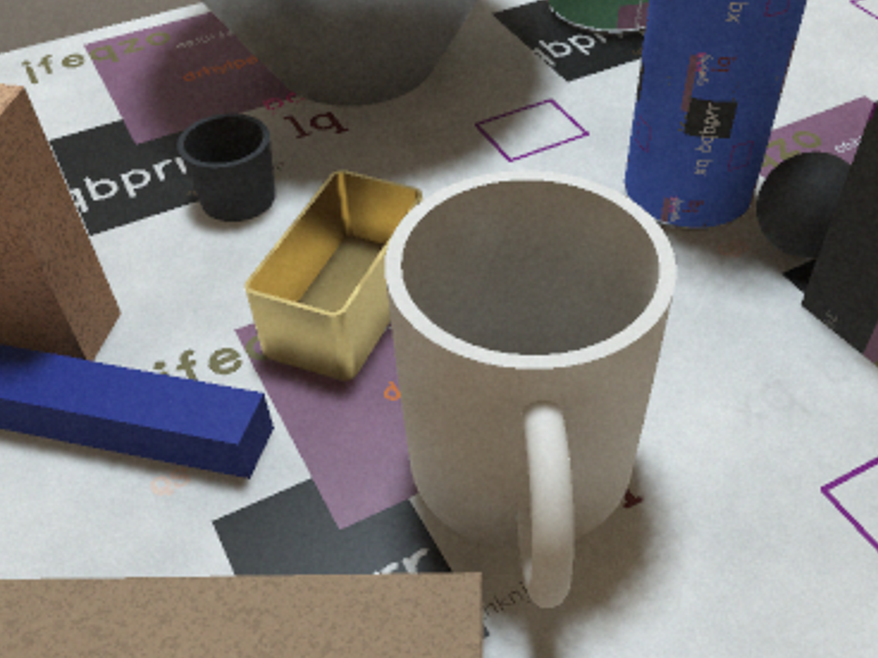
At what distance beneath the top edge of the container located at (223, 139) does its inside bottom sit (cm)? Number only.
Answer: 2.6
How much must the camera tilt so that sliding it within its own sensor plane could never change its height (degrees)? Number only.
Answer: 44
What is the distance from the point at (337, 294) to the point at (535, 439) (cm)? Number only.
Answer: 15.7
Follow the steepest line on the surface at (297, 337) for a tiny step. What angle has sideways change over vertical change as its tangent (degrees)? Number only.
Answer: 0
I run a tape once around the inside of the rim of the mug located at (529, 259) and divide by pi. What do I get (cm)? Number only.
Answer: 6.6
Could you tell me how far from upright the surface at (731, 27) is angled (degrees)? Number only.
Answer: 0
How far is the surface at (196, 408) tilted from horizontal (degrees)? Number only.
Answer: 0
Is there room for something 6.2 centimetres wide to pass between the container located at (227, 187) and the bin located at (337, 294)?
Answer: no
